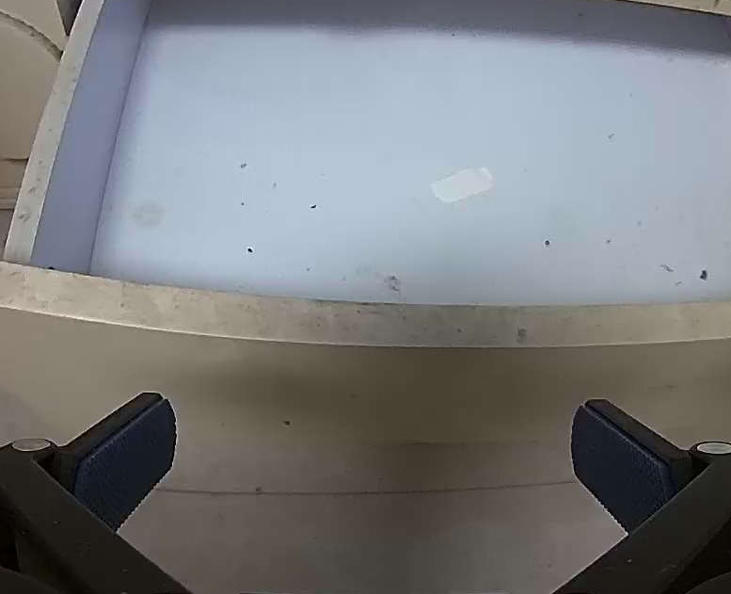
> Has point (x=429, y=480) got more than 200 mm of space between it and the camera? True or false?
true
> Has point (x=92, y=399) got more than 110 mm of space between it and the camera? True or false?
true
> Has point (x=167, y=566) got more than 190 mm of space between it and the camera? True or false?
true
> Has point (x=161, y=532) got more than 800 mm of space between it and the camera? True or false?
false
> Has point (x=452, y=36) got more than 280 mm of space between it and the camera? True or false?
true
